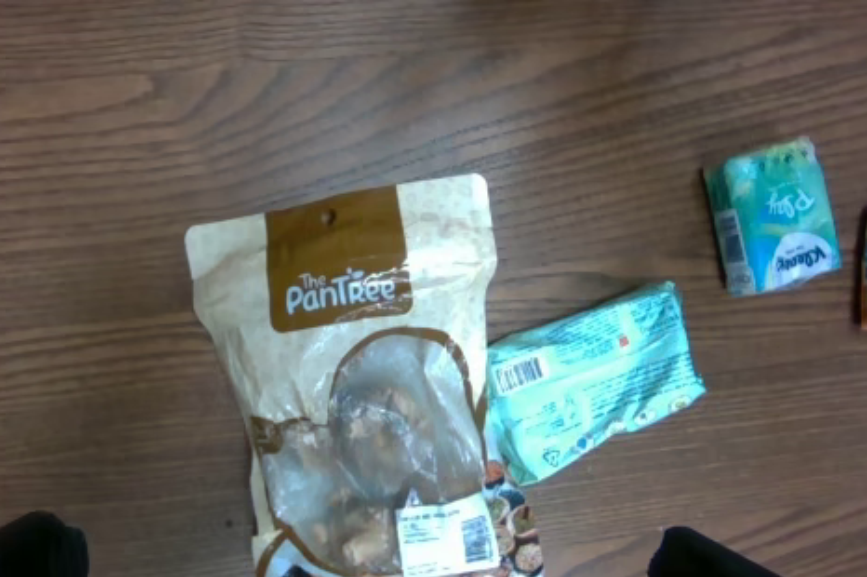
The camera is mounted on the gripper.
> Tell me the sideways distance I'd have to cover to line up with the packet at pixel (592, 373).
Right by 12.0 centimetres.
> How far to the side of the end effector does the snack pouch at pixel (339, 281) lie?
Left by 1.2 centimetres.
> Please estimate how far the packet at pixel (592, 373) lies ahead of the gripper tips along its pointing axis.
Around 20.8 centimetres.
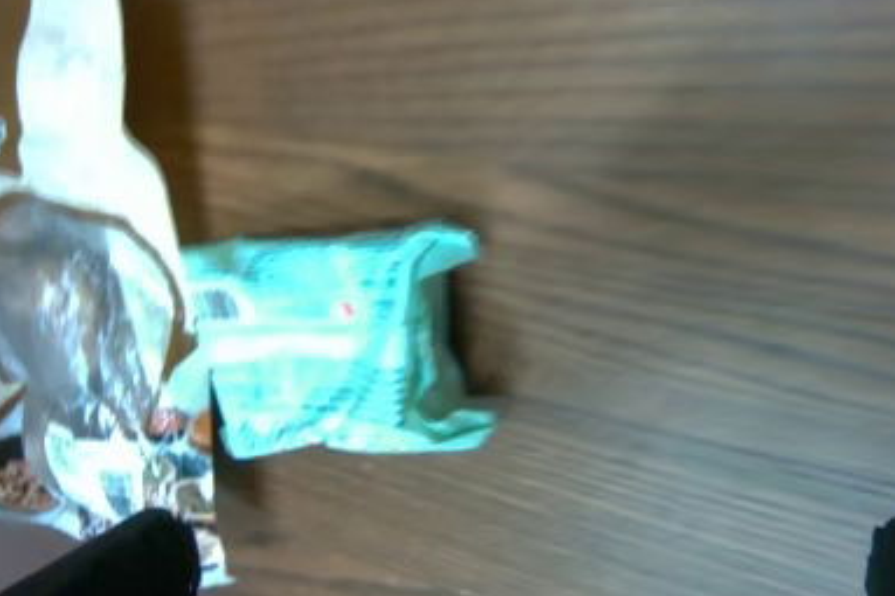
> Tell me the sideways distance I'd have to cover to line up with the packet at pixel (323, 323).
Left by 7.0 centimetres.
> Please estimate how far the packet at pixel (323, 323) lies ahead of the gripper tips along its pointing axis.
Around 13.4 centimetres.
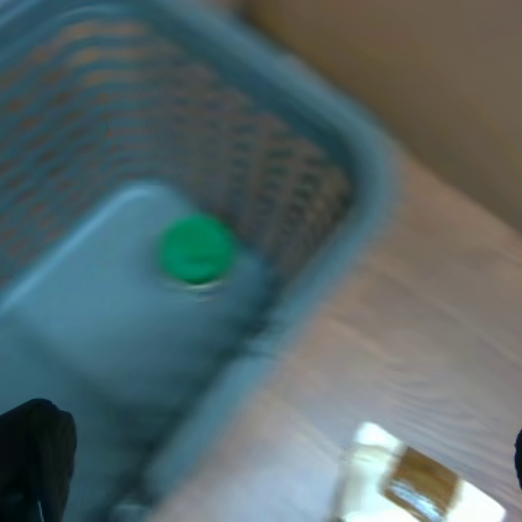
> Tell me the sideways distance I'd have to cover to line up with the grey basket at pixel (61, 99).
Left by 19.5 centimetres.
> Please estimate how far the grey basket at pixel (61, 99) lies ahead of the gripper tips along its pointing axis.
Around 34.1 centimetres.
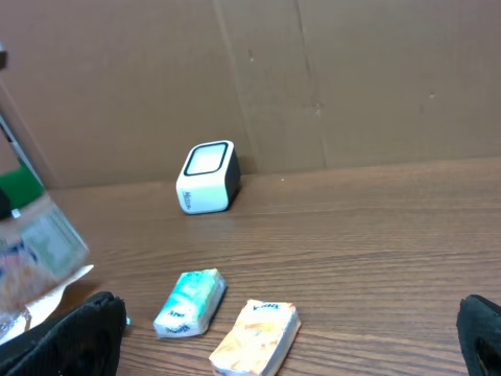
> Tell me the sideways distance I'd have to cover to line up with the packet at pixel (251, 353).
Left by 3.9 centimetres.
> Please estimate how far the packet at pixel (251, 353) lies ahead of the gripper tips along its pointing axis.
Around 12.3 centimetres.
